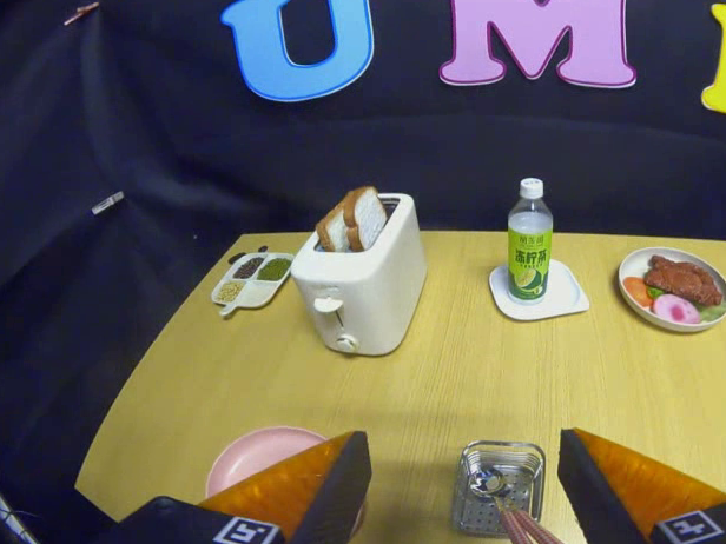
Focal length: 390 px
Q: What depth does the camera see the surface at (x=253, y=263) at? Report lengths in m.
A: I'd say 0.864 meters.
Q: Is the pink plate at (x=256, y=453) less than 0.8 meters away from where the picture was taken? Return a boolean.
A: True
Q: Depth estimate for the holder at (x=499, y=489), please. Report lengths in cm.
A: 30.9 centimeters or so.
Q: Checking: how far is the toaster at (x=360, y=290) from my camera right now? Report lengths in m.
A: Approximately 0.466 meters.
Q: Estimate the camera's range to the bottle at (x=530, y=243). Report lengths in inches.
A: The bottle at (x=530, y=243) sits about 18.9 inches away.
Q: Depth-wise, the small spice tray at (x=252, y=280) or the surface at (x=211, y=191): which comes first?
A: The small spice tray at (x=252, y=280) is nearer the lens.
